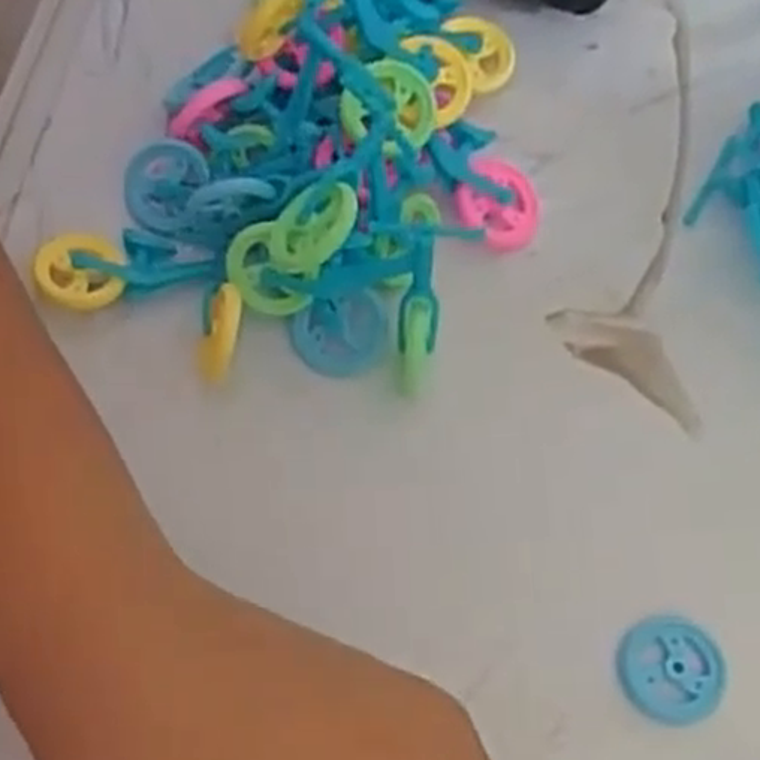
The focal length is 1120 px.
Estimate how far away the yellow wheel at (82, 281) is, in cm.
36.0
